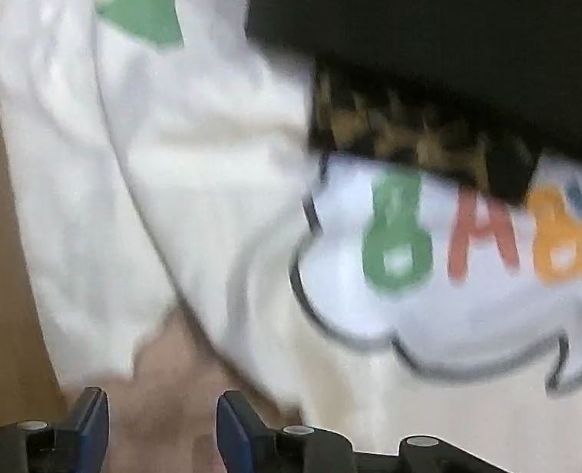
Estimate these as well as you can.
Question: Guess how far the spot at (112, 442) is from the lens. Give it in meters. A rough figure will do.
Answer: 0.21m from the camera.

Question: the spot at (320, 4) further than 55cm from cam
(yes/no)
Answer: no

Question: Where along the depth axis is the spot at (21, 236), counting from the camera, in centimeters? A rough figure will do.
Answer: Around 24cm.

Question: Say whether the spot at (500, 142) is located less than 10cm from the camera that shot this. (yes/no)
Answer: no

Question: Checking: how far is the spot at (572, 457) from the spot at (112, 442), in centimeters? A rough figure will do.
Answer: About 18cm, straight-line.

